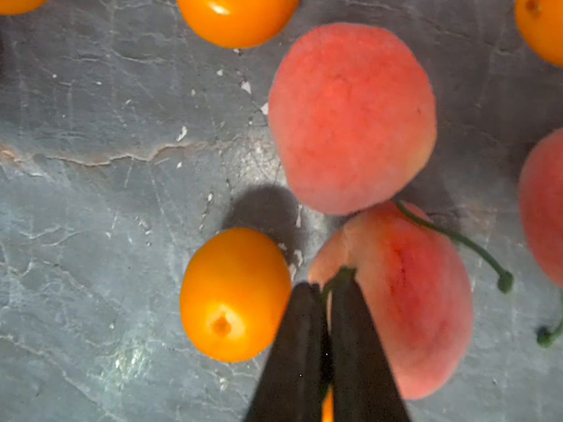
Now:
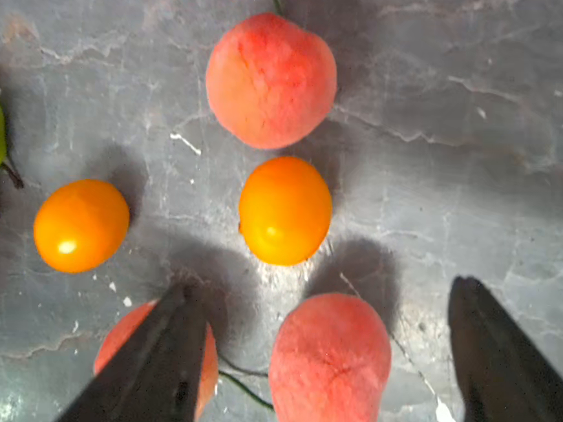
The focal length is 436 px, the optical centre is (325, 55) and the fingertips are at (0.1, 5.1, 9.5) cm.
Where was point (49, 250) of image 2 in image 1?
[196, 5]
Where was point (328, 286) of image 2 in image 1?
out of view
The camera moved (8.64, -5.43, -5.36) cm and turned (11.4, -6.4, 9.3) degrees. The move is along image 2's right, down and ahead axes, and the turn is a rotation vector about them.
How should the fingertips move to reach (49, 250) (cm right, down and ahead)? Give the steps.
Same point in image 1: (196, 5)
Lens distortion: small
With the camera's turn undone = (196, 5) rotated by (-11.4, 6.4, -9.3) degrees = (248, 109)
Parallax in x = 248 − 49 = 199 px
Pixels from centre = 248 − 325 = -77 px
Depth = (focal length × move right − pixels from centre × move ahead) / parallax = (436 × 8.64 − (-77) × (-5.36)) / 199 = (3767.04 − 412.72) / 199 = 3354.32 / 199 = 16.9 cm
Right of the camera ≈ -10.7 cm
Down from the camera ≈ 7.1 cm
From the fingertips = (right, down, depth) − fingertips = (-10.7, 7.1, 16.9) − (0.1, 5.1, 9.5) = (-10.8, 2.0, 7.4) cm
Between the fingers? no
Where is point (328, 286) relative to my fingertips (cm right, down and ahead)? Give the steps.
Same point in image 1: out of view, so can't triangulate
Depth ≈ 16.4 cm
Right of the camera ≈ 0.1 cm
Down from the camera ≈ 8.1 cm
From the fingertips = (right, down, depth) − fingertips = (0.1, 8.1, 16.4) − (0.1, 5.1, 9.5) = (0.0, 3.0, 6.9) cm
Between the fingers? no
